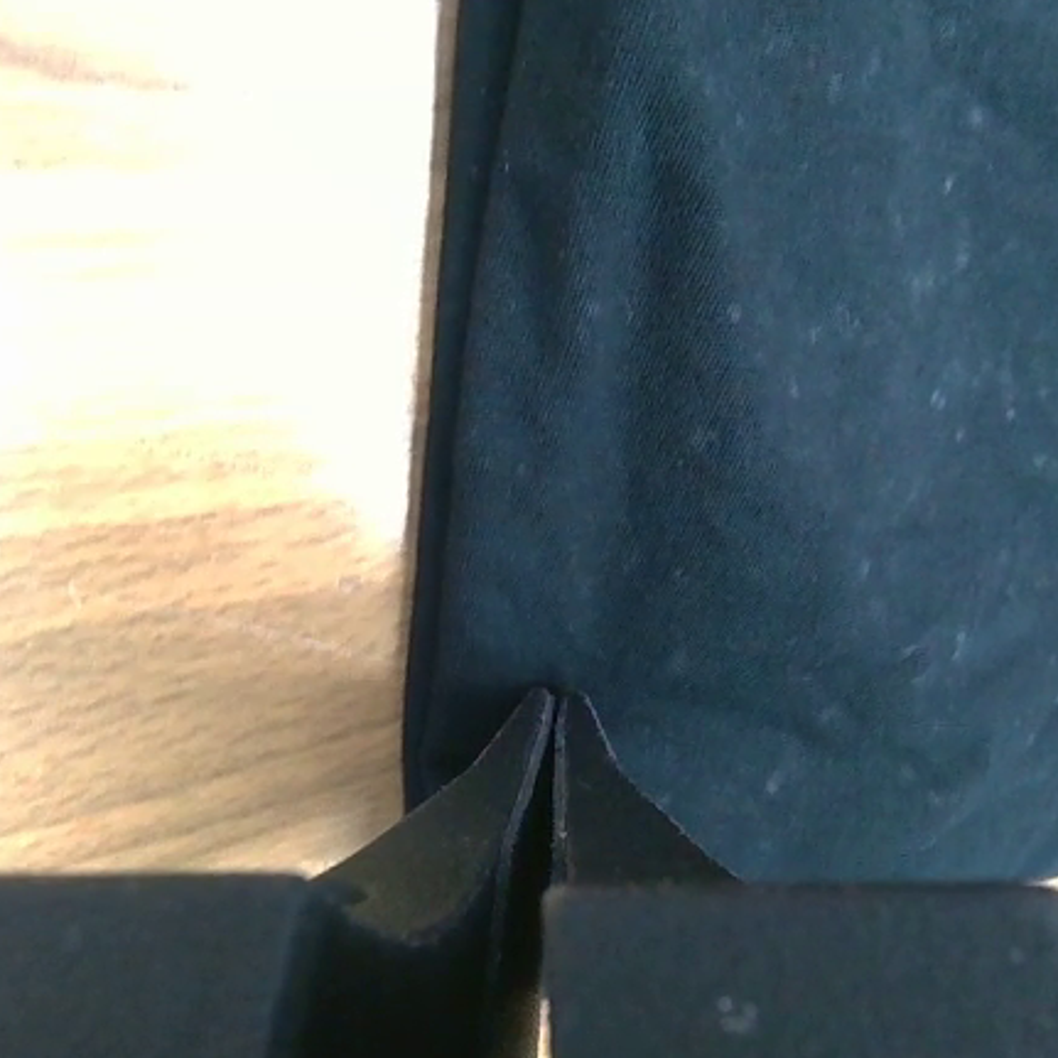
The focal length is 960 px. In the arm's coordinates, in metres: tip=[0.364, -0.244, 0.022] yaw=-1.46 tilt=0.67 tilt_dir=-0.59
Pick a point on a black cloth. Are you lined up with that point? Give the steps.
Black cloth: pixel (899, 435)
Where the gripper would land if it went straight down: (540, 703)
Error right in the image ≈ 0.064 m
Error up in the image ≈ 0.038 m
Image right, in the arm's axes = (cos(yaw), sin(yaw)) = (cos(-1.46), sin(-1.46)) = (0.111, -0.994)
Image up, in the arm's axes = (-sin(yaw), cos(yaw)) = (0.994, 0.111)
Move = error right · image right + error up · image up = 0.064 · (0.111, -0.994) + 0.038 · (0.994, 0.111) = (0.045, -0.059) m
Goal = tip + move = (0.364, -0.244) + (0.045, -0.059) = (0.409, -0.303) m
Distance to move = √(0.045² + (-0.059)²) = 0.074 m
Lined up (within 0.02 m)? 0.074 ≥ 0.02, so no
